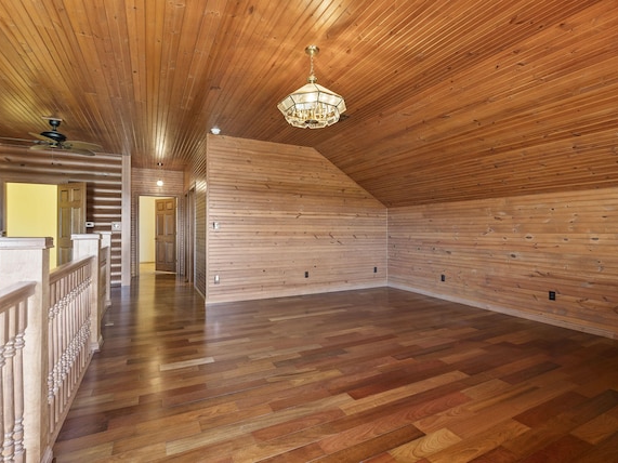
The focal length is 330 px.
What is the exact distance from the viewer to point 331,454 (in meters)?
1.76

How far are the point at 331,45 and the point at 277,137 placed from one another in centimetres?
271

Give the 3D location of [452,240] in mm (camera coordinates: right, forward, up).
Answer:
(2447, 5574, -158)

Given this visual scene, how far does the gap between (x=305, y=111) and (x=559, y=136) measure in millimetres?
2640

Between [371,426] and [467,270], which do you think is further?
[467,270]

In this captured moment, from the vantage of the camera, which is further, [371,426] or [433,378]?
[433,378]

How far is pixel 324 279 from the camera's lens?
6146mm

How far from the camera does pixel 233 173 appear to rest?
17.4 feet

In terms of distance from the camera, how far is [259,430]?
1967mm

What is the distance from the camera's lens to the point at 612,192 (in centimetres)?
372

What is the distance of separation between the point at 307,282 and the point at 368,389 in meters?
3.58

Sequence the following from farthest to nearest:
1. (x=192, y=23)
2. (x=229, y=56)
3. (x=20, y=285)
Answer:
(x=229, y=56) > (x=192, y=23) > (x=20, y=285)

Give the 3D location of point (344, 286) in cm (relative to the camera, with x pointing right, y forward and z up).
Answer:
(69, 635, -107)

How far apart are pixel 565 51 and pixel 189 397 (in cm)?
376

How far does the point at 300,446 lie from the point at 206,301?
3665mm

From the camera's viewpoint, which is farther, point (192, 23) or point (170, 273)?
point (170, 273)

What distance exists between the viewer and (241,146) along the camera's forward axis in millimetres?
5347

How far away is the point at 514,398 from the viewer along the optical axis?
7.74ft

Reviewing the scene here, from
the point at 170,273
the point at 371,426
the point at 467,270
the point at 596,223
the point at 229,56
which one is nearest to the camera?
the point at 371,426

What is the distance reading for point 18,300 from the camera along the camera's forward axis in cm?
122

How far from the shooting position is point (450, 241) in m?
5.61

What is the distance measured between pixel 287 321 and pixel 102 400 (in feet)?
7.45

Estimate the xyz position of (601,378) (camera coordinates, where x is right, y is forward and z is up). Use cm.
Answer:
(239, 270, -120)
